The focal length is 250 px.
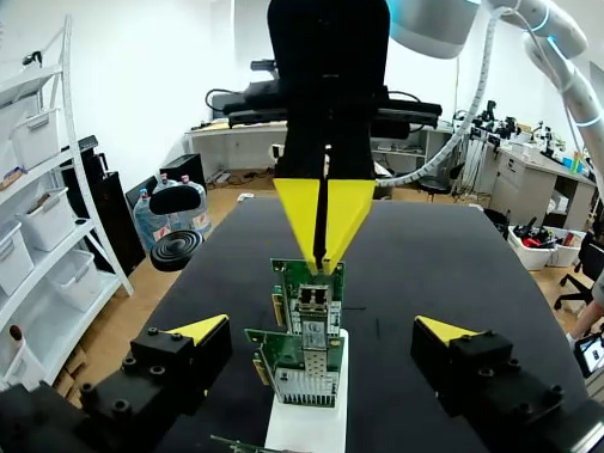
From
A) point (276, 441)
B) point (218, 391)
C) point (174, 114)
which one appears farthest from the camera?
point (174, 114)

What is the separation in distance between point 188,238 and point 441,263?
1.20 meters

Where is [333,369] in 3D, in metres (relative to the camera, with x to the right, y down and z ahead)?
(0.021, 0.106, 0.163)

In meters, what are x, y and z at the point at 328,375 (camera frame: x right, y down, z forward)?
(0.018, 0.113, 0.165)

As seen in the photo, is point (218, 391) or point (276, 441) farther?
point (218, 391)

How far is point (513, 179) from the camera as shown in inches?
53.64

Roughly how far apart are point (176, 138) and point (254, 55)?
1383 mm

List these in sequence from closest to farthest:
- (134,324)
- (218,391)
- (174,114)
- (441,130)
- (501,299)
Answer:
1. (218,391)
2. (501,299)
3. (134,324)
4. (441,130)
5. (174,114)

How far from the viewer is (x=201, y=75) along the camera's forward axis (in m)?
2.55

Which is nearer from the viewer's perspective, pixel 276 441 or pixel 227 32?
pixel 276 441

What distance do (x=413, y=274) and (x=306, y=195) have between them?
0.36 metres

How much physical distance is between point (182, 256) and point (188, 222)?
771 mm

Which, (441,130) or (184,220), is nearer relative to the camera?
(184,220)

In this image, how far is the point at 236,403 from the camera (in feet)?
0.75

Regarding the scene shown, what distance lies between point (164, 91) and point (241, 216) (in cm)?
237.6

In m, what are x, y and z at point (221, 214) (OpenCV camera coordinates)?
(-0.758, -0.113, 2.296)

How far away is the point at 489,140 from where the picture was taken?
160.5 cm

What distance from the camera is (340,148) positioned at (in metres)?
0.12

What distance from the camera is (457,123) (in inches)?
81.39

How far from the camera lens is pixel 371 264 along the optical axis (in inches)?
16.99

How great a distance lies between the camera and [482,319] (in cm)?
29.1

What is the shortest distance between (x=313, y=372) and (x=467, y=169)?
2899mm

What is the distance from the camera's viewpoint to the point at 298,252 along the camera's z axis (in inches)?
18.69
